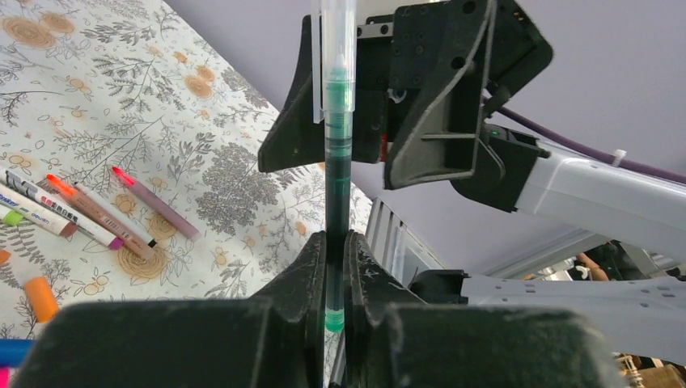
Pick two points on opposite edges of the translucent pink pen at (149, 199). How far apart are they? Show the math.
Physical size ≈ 10.4 cm
Edges: (112, 168), (197, 238)
Size in the image = √((197 − 112)² + (238 − 168)²) = 110 px
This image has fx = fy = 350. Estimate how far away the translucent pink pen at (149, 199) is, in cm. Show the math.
Distance from the camera = focal length × physical size ÷ size in the image = 350 × 10.4 ÷ 110 = 33.1 cm
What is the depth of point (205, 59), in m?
0.540
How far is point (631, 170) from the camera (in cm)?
28.7
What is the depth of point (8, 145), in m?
0.284
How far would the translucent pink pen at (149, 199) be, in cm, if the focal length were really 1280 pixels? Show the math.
Distance from the camera = focal length × physical size ÷ size in the image = 1280 × 10.4 ÷ 110 = 121.0 cm
